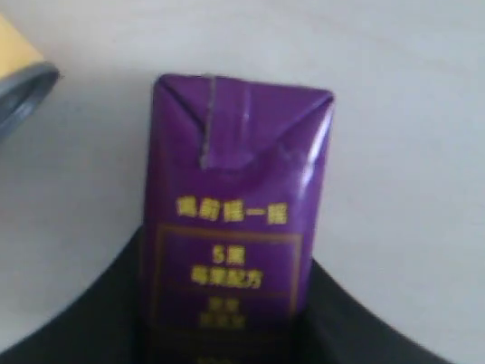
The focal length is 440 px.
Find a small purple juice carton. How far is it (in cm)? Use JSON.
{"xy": [235, 176], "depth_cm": 7.0}
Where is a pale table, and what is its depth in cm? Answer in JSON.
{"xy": [398, 50], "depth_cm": 11.8}
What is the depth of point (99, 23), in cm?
13.5
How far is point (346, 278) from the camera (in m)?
0.129
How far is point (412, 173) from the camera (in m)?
0.122
